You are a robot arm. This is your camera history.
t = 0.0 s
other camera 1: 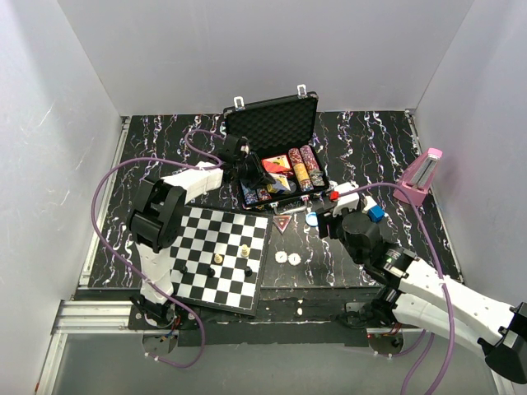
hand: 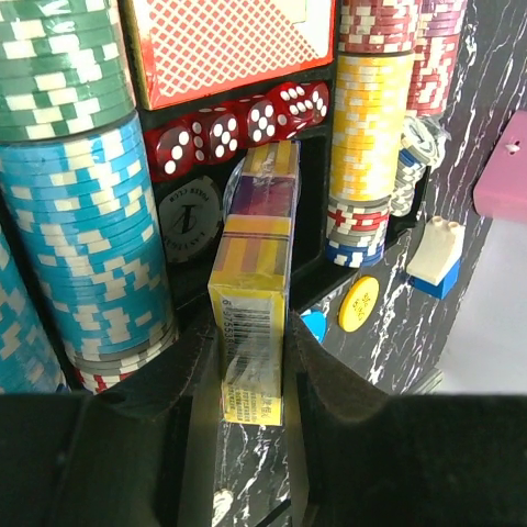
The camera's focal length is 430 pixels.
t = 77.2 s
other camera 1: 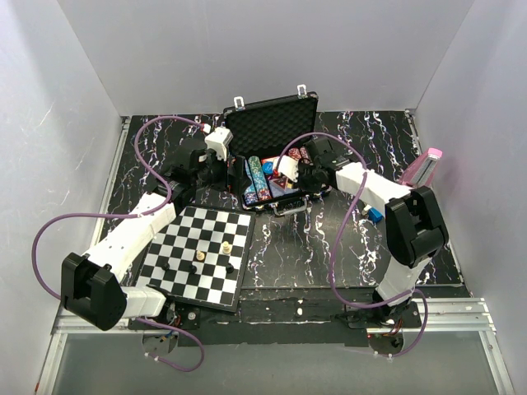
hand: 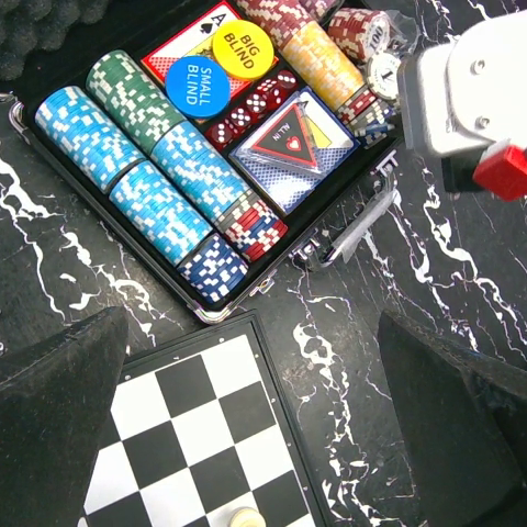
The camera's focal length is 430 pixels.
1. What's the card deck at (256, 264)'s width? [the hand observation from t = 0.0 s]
2.1 centimeters
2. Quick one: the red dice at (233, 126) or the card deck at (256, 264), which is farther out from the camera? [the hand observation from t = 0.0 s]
The red dice
